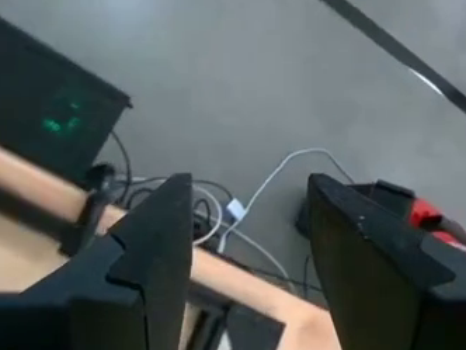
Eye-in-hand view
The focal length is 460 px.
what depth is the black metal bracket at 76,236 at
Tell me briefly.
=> 364 millimetres.
